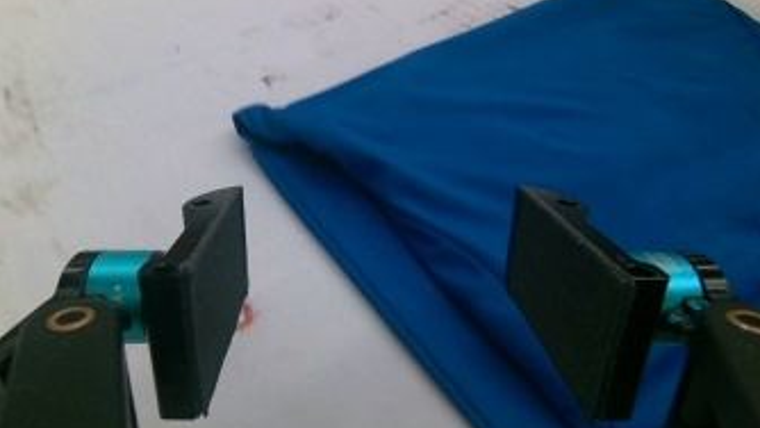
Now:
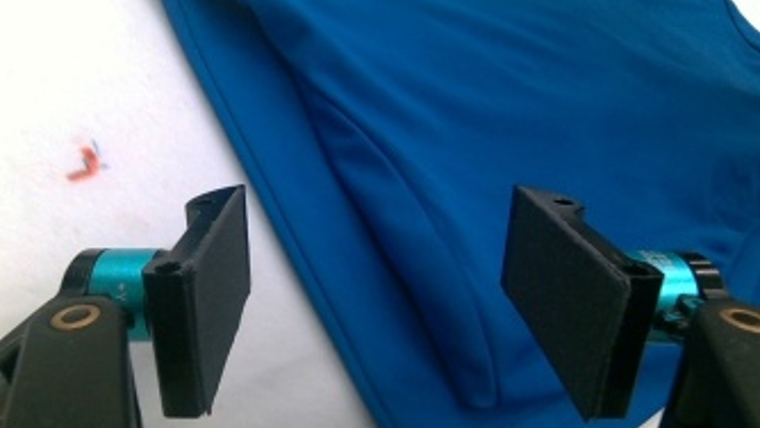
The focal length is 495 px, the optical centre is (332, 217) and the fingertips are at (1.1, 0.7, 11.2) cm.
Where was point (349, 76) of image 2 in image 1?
[423, 194]
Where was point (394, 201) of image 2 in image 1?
[484, 290]
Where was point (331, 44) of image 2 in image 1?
[397, 167]
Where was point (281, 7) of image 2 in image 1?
[350, 148]
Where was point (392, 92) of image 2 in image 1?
[460, 196]
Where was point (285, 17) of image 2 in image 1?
[357, 155]
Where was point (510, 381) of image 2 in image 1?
[623, 426]
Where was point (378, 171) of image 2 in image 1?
[466, 267]
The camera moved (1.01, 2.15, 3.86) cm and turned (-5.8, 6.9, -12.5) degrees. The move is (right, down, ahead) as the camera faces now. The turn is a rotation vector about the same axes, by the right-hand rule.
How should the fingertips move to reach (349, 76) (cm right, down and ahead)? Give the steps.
Match in image 1: (423, 194)
Lens distortion: small
Corrected for the turn = (423, 194) rotated by (5.8, -6.9, 12.5) degrees = (372, 158)
Parallax in y = 158 - 76 = 82 px
Pixels from centre = 158 - 217 = -59 px
Depth = (focal length × move down - pixels from centre × move ahead) / parallax = (495 × 2.15 - (-59) × 3.86) / 82 = (1064.25 - (-227.74)) / 82 = 1291.99 / 82 = 15.8 cm
Right of the camera = (x - centre x) × depth / focal length = (349 - 332) × 15.8 / 495 = 0.5 cm
Down from the camera = (y - centre y) × depth / focal length = (76 - 217) × 15.8 / 495 = -4.5 cm
From the fingertips = (right, down, depth) - fingertips = (0.5, -4.5, 15.8) - (1.1, 0.7, 11.2) = (-0.6, -5.2, 4.6) cm
Between the fingers? no
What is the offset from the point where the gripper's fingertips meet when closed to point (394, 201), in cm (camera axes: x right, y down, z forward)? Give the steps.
Match in image 1: (484, 290)
Lens distortion: small
Corrected for the turn = (484, 290) rotated by (5.8, -6.9, 12.5) degrees = (407, 262)
Parallax in y = 262 - 201 = 61 px
Pixels from centre = 262 - 217 = 45 px
Depth = (focal length × move down - pixels from centre × move ahead) / parallax = (495 × 2.15 - 45 × 3.86) / 61 = (1064.25 - 173.7) / 61 = 890.55 / 61 = 14.6 cm
Right of the camera = (x - centre x) × depth / focal length = (394 - 332) × 14.6 / 495 = 1.8 cm
Down from the camera = (y - centre y) × depth / focal length = (201 - 217) × 14.6 / 495 = -0.5 cm
From the fingertips = (right, down, depth) - fingertips = (1.8, -0.5, 14.6) - (1.1, 0.7, 11.2) = (0.7, -1.2, 3.4) cm
Between the fingers? no
